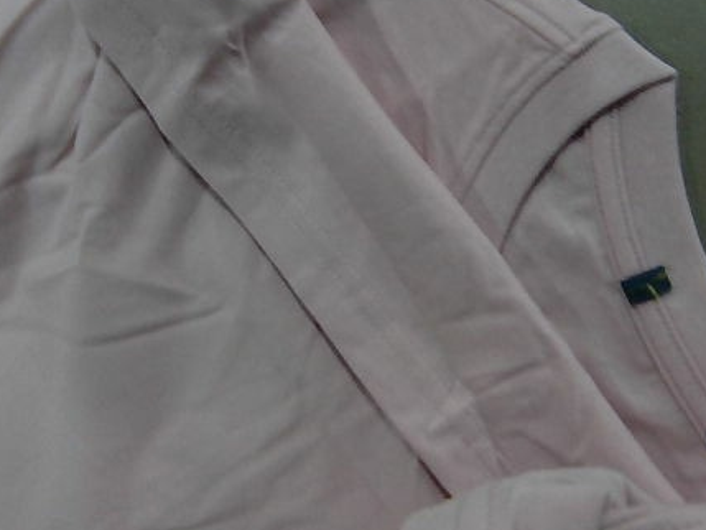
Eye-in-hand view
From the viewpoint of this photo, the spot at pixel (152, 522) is 253 mm away.
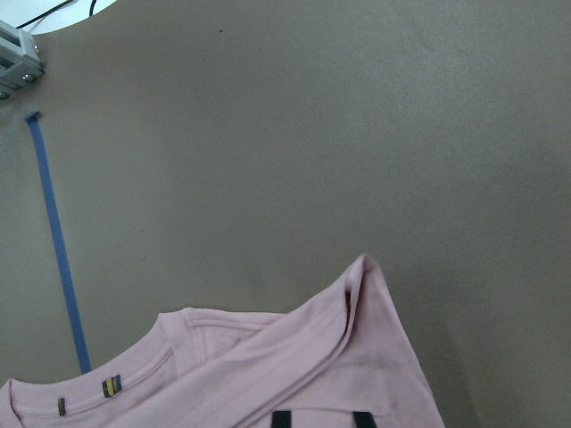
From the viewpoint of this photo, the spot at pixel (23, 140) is 361 mm away.
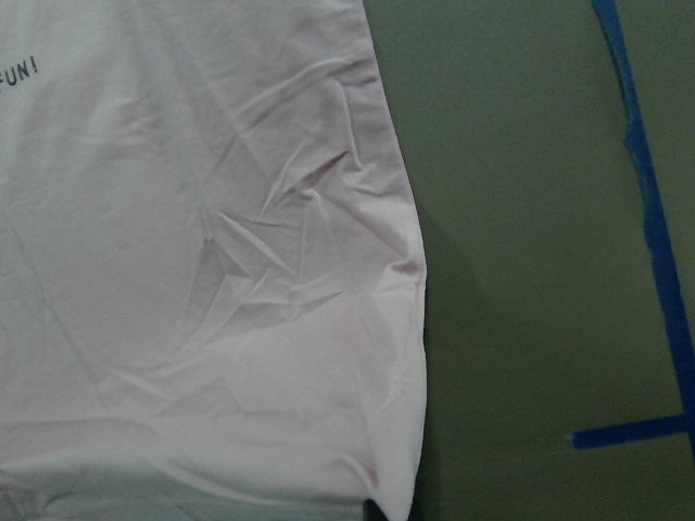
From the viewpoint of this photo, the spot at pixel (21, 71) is 297 mm away.
